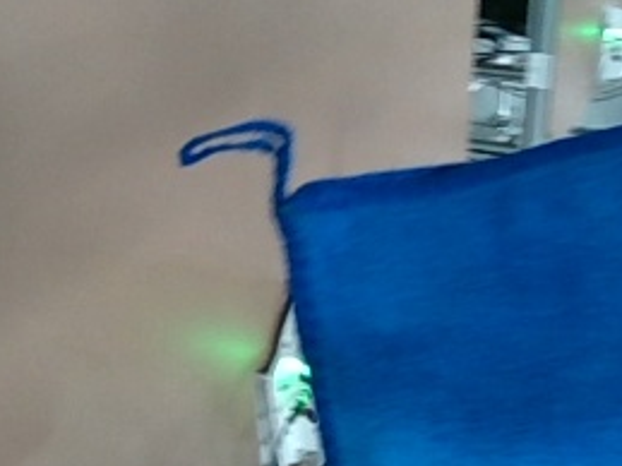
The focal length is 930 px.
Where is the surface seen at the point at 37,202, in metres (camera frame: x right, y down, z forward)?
(-0.196, -0.021, 0.657)

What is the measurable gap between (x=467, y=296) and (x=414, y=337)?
1.3 centimetres

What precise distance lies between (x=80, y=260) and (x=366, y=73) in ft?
1.842

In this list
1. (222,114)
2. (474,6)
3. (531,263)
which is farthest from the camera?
(474,6)

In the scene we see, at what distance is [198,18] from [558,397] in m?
0.671

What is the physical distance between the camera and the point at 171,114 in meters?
0.797

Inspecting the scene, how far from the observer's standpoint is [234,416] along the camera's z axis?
996 millimetres

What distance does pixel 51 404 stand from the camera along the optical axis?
707 millimetres

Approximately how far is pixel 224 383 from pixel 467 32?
80.6cm

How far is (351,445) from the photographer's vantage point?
196 mm

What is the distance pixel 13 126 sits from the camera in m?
0.625

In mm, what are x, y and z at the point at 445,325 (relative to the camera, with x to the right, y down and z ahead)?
(27, 19, 190)

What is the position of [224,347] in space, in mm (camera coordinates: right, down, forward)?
(-89, 117, 947)

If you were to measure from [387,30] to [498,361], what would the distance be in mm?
1062

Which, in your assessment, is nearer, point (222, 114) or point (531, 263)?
point (531, 263)

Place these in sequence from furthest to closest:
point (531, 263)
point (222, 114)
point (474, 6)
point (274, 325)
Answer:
point (474, 6) > point (274, 325) > point (222, 114) > point (531, 263)

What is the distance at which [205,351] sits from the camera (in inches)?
36.11

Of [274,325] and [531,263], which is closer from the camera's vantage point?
[531,263]

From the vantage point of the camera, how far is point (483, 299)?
18.9cm

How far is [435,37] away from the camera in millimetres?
1384

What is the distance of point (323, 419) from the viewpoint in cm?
19.7
